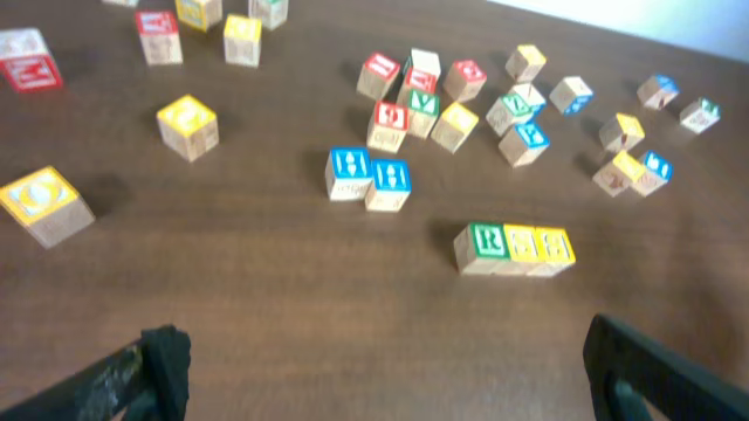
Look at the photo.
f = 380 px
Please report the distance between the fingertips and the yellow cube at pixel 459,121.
30.8 cm

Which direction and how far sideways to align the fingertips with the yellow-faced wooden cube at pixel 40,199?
left: 19.8 cm

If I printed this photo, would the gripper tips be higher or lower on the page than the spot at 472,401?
higher

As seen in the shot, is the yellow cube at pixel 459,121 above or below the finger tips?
above

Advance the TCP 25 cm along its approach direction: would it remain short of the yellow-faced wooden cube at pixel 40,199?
no

